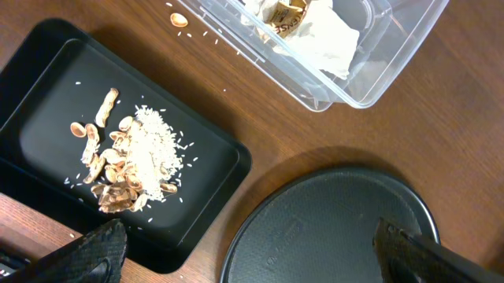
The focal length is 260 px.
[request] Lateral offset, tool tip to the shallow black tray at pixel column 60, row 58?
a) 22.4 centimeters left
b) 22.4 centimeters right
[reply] a
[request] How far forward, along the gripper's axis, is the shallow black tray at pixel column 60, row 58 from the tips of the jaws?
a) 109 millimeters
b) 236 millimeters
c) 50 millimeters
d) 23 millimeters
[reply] b
